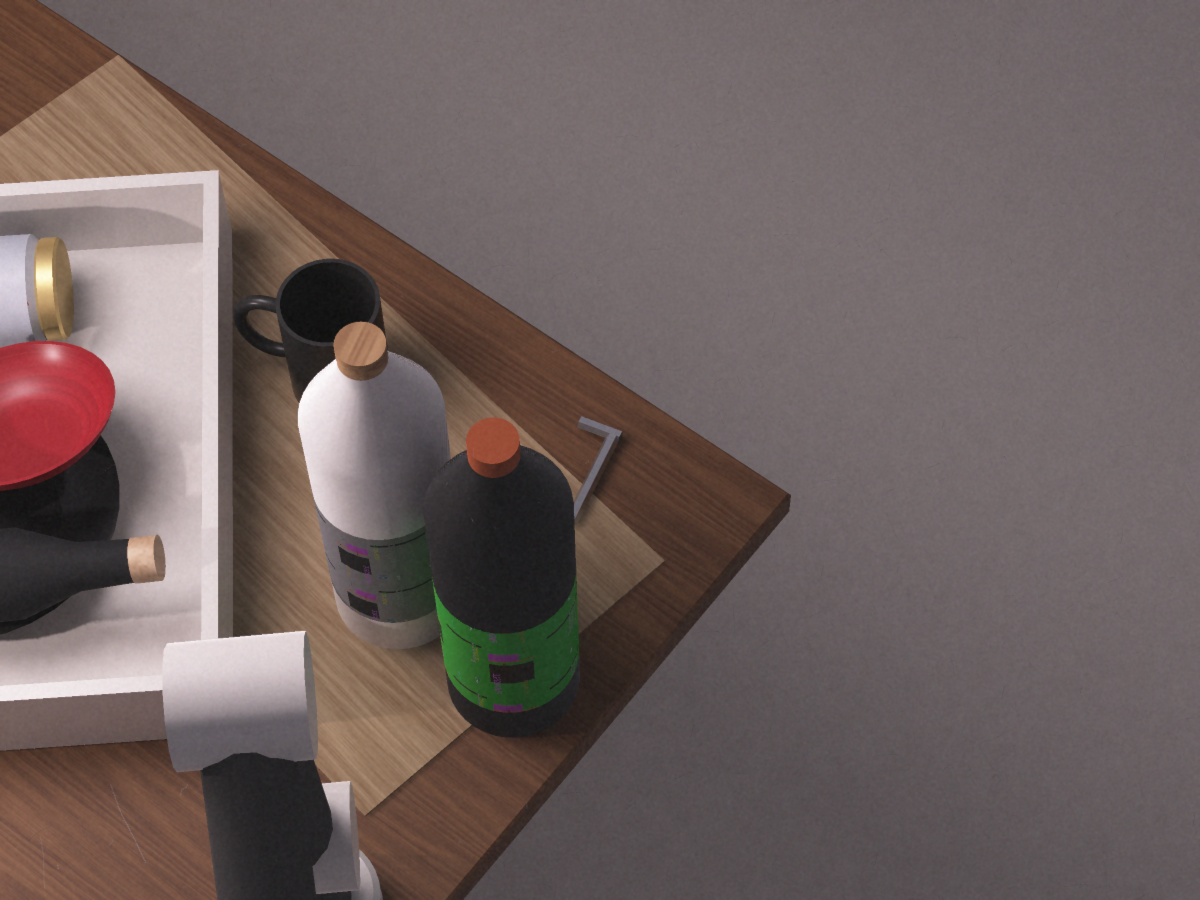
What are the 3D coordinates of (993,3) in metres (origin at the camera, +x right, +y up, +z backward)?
(0.464, 0.527, -3.096)

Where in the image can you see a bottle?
(375, 484)

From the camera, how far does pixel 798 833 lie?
8.461ft

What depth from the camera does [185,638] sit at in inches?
68.77

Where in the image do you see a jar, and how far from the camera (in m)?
[34, 290], 1.805 m

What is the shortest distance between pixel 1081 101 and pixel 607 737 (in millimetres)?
964

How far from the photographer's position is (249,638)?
1.302 meters

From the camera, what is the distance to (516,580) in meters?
1.520

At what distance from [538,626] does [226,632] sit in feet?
0.810

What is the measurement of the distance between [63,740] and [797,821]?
1.050 m

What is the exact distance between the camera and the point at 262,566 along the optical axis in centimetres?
177.7

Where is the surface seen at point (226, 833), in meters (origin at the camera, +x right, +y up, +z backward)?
(-0.184, -0.189, -1.295)

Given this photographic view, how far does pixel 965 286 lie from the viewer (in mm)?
2897

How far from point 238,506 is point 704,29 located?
1435 mm

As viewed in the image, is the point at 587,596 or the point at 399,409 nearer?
the point at 399,409

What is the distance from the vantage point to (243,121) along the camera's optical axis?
3.019 m

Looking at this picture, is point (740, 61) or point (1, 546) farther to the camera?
point (740, 61)

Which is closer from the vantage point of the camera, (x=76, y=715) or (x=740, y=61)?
(x=76, y=715)

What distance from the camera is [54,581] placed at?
1677 mm
